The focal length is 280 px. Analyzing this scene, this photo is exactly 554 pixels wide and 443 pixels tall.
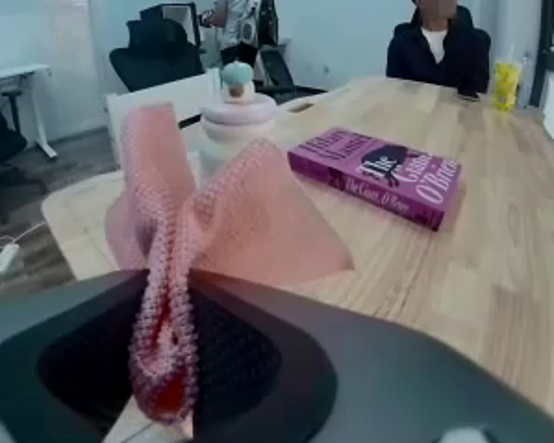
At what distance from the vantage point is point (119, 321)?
8.0 centimetres

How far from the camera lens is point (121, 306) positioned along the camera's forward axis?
0.261ft

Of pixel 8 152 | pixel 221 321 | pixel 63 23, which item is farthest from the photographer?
pixel 63 23

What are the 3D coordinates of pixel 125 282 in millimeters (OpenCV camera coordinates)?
(-49, 23, 87)

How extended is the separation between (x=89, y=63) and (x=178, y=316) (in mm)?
3007

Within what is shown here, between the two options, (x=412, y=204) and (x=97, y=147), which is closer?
(x=412, y=204)

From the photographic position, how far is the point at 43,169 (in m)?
1.618

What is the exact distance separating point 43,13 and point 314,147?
2.746m

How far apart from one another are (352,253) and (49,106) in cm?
284.0

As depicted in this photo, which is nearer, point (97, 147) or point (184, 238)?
point (184, 238)

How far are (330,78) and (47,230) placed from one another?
3432 mm

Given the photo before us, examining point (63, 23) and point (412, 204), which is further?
point (63, 23)

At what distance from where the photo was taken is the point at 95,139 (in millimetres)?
2136

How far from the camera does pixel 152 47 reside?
101.4 cm

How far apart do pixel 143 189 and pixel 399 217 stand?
358mm

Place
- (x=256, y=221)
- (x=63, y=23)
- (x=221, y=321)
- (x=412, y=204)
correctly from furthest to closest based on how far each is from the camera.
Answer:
(x=63, y=23) → (x=412, y=204) → (x=256, y=221) → (x=221, y=321)

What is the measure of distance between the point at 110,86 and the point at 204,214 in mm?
3085

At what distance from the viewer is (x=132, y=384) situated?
0.299 ft

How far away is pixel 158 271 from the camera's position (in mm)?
96

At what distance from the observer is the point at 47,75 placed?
58.83 inches

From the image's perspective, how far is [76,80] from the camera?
1.976 m

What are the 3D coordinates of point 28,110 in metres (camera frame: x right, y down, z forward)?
(-2.085, -0.849, 1.615)

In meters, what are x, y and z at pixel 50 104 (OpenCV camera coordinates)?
(-2.077, -1.006, 1.866)
